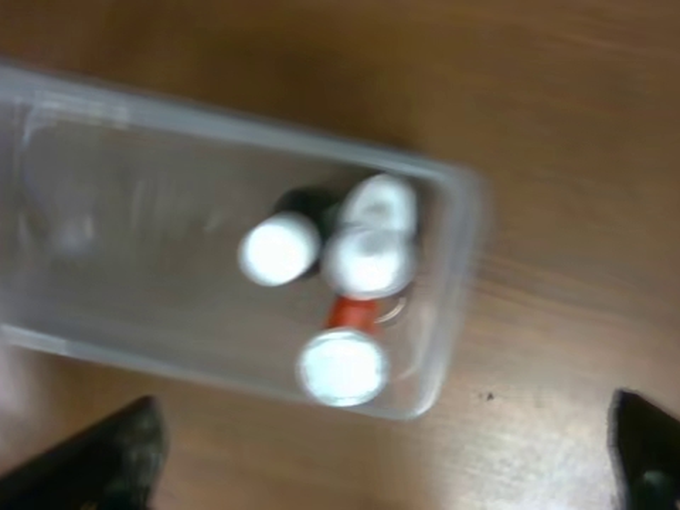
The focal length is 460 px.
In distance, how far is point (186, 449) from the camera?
14.54 inches

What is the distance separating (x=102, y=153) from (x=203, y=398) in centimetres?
19.3

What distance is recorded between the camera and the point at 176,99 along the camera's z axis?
31.7 centimetres

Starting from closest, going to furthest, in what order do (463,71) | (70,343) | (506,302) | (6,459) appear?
(463,71)
(506,302)
(70,343)
(6,459)

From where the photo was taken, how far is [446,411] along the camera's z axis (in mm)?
339

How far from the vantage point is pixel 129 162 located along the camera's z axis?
328mm

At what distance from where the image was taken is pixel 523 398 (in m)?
0.331

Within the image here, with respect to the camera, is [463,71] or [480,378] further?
[480,378]

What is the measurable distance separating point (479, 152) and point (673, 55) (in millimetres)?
136

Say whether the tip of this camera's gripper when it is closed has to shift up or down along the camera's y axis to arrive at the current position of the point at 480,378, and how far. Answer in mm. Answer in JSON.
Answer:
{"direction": "down", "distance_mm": 57}

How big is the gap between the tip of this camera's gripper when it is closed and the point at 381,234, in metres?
0.124

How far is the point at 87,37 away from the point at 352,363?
286mm

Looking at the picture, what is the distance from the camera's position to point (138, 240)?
33.9 centimetres

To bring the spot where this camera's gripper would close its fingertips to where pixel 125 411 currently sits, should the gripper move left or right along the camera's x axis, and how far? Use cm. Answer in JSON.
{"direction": "left", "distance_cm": 4.5}

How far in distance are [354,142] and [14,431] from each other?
35.3 centimetres

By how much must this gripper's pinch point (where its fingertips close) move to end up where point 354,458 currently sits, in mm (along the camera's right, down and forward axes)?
(6, 123, 261)

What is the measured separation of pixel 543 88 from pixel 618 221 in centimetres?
10.4

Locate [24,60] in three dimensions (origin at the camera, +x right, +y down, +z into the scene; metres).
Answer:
(-0.213, -0.132, 0.323)

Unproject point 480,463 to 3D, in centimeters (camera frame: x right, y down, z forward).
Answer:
(10.8, 16.0, 34.5)

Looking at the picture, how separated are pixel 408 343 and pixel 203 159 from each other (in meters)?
0.194

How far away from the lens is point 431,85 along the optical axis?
298 mm

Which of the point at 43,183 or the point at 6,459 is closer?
the point at 43,183

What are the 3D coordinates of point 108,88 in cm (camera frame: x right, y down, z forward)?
(-15.7, -11.3, 32.1)

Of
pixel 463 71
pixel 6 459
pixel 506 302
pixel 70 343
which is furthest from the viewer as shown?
pixel 6 459

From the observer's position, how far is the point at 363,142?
0.309 metres

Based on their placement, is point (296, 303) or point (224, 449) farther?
point (224, 449)

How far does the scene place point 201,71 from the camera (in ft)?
1.023
